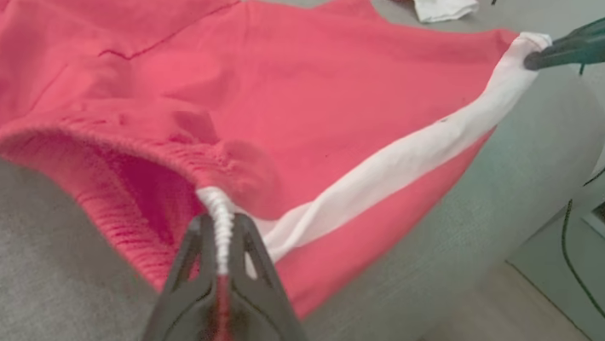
Estimate the camera's range to point (555, 55).
=> 284 millimetres
Does point (414, 146) fall at a range of less than 400 millimetres from the camera?
=> yep
Q: distance between point (354, 201) and point (355, 43)?
=> 164 millimetres
For this image, determine the depth of point (355, 43).
=> 291 millimetres
the depth at point (559, 141)?
=> 437 millimetres
